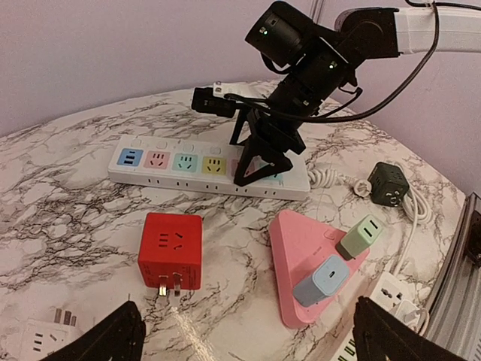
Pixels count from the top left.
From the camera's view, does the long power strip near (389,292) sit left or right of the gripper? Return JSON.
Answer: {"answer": "right"}
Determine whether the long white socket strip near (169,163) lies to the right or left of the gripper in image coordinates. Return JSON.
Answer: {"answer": "left"}
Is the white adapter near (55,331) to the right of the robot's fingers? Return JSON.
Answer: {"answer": false}
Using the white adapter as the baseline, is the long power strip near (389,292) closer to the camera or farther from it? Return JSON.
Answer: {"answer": "farther"}
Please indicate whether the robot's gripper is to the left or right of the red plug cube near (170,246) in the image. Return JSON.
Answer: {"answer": "right"}
